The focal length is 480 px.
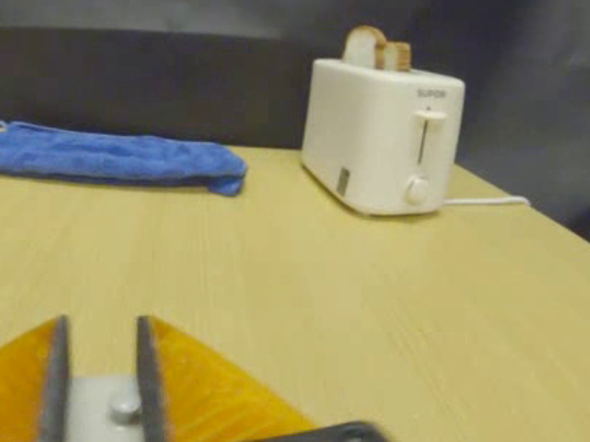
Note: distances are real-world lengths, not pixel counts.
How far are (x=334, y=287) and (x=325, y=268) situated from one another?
0.032m

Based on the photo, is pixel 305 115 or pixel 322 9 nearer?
pixel 322 9

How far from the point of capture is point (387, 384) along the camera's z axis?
25.2cm

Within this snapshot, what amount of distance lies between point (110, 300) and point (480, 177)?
654 millimetres

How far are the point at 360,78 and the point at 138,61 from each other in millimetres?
338

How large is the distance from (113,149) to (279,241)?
26.3cm

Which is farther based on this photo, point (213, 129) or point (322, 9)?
point (213, 129)

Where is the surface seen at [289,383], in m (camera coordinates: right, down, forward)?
(0.005, 0.101, 0.245)

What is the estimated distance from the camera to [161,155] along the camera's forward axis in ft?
1.801

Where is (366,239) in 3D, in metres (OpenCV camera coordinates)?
(0.069, 0.022, 0.447)

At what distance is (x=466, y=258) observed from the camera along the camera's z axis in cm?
42.5

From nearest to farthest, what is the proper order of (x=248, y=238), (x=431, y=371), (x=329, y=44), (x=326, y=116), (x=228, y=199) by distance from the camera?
(x=431, y=371) → (x=248, y=238) → (x=228, y=199) → (x=326, y=116) → (x=329, y=44)

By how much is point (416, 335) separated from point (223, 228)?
8.52 inches

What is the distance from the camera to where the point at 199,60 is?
61.9 cm

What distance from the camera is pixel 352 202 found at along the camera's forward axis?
502 millimetres

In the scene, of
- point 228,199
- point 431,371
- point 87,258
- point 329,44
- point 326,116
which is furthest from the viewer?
point 329,44

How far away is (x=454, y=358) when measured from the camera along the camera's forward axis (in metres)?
0.279

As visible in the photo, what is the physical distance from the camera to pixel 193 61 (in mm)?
619

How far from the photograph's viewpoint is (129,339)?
0.830 feet

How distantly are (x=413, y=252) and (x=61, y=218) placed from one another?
1.076ft

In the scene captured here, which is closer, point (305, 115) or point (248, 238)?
point (248, 238)

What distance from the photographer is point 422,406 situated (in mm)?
235

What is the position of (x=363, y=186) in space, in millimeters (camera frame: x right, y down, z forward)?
(73, -38, 491)
